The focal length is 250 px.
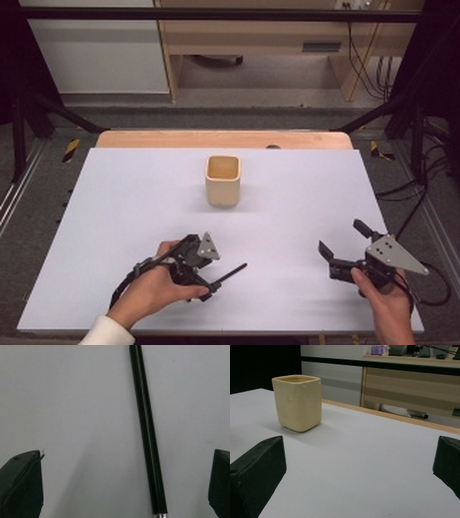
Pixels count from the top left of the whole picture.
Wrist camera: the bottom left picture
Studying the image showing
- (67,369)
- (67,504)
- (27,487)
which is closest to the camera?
(27,487)

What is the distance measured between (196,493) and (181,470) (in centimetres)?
1.4

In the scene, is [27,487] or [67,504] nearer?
[27,487]

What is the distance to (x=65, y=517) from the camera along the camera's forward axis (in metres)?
0.129

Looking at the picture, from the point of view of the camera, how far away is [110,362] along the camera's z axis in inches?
6.07

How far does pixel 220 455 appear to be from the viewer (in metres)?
0.094

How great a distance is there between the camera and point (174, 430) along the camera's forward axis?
0.143m

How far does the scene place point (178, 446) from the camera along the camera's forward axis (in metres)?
0.140

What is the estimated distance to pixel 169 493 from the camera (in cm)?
13.3

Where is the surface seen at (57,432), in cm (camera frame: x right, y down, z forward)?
(-3.3, 0.1, 14.2)

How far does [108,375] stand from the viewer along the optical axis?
15.2 centimetres

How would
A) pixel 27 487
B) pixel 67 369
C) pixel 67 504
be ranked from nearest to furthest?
pixel 27 487 < pixel 67 504 < pixel 67 369

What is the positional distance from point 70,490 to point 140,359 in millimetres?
86

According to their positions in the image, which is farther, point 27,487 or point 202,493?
point 202,493

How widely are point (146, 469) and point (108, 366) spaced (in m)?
0.066

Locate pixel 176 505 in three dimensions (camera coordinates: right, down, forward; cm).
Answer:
(3.3, 4.0, 13.1)

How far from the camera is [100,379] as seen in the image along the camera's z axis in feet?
0.496

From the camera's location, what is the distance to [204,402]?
147 mm

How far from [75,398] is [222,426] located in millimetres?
85

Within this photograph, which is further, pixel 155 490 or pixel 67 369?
pixel 67 369

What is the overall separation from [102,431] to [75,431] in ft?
0.050

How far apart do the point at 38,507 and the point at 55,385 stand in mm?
82

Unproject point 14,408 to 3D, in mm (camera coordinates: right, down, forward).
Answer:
(-60, -14, 146)
